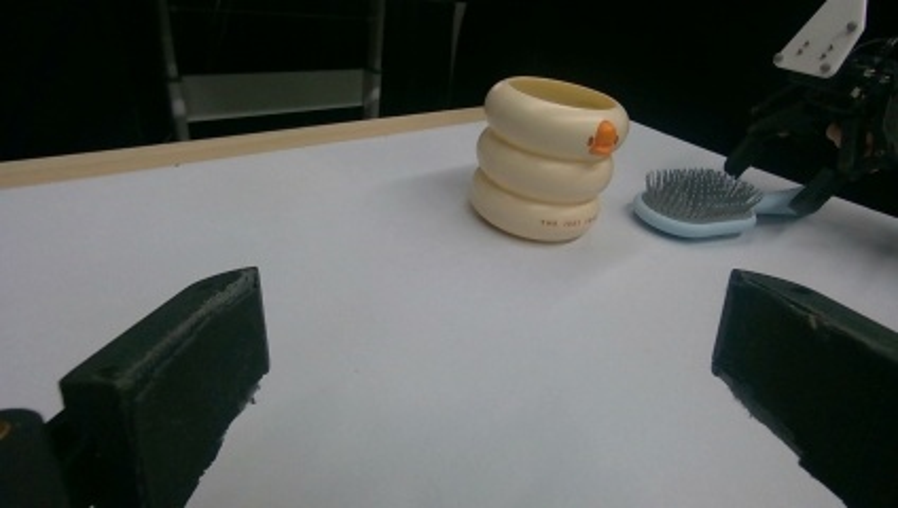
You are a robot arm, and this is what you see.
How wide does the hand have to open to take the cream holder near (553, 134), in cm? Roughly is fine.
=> 10 cm
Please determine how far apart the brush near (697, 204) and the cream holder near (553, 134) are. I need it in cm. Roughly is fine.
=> 18 cm
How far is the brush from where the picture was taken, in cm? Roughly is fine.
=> 39 cm
